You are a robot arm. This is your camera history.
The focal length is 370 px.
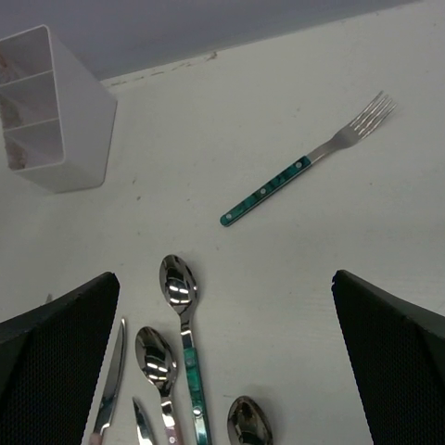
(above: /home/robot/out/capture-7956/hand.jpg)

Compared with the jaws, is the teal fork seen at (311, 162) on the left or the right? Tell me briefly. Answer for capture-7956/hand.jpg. Right.
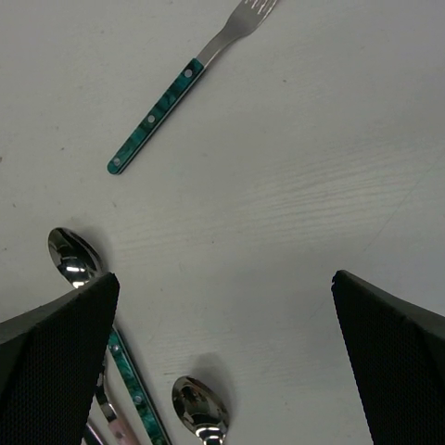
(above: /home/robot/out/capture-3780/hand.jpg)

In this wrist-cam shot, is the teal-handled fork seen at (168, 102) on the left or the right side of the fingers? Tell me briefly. Left, that's it.
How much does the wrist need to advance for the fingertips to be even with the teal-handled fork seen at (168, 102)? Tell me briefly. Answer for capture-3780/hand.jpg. Estimated 17.9cm.
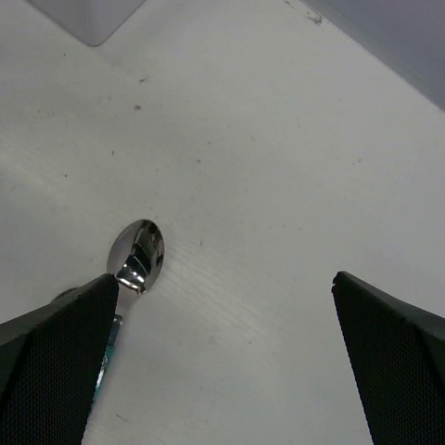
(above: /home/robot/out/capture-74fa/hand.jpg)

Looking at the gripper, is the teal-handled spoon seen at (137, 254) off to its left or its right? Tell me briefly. Left, no doubt.
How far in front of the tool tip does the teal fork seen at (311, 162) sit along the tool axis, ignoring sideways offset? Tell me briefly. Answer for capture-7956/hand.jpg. 21.6cm from the fingertips.
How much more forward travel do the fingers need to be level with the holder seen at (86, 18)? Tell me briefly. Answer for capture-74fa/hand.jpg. It's 22.8cm.
